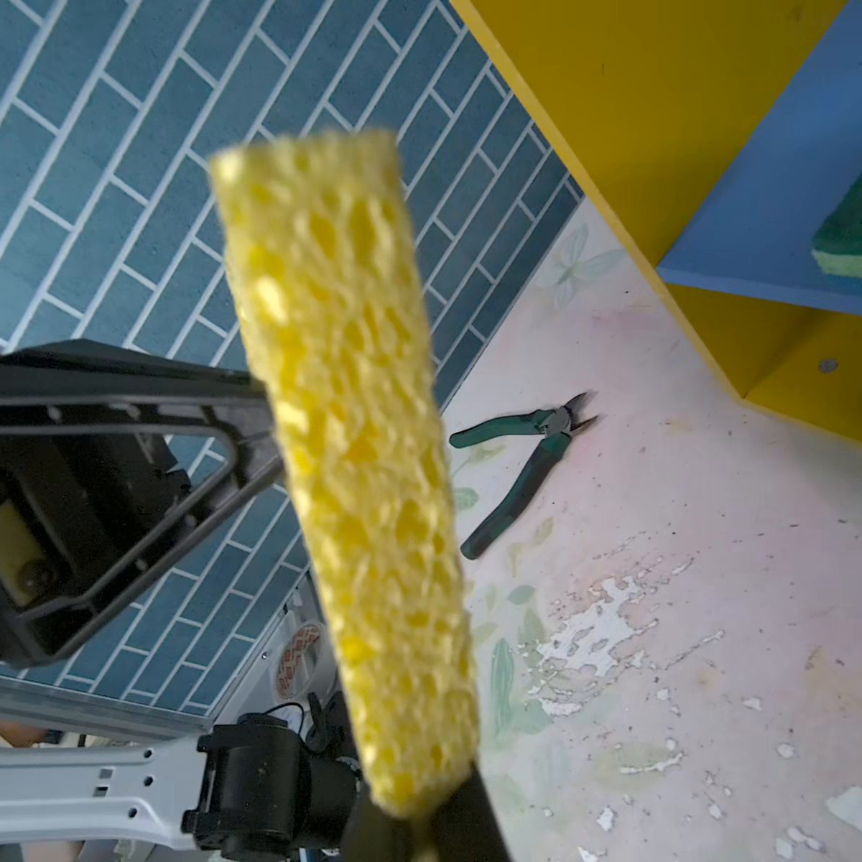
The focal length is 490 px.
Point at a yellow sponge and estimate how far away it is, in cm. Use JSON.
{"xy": [310, 199], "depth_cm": 4.7}
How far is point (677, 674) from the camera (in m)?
0.303
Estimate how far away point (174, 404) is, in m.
0.089
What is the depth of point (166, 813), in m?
0.329
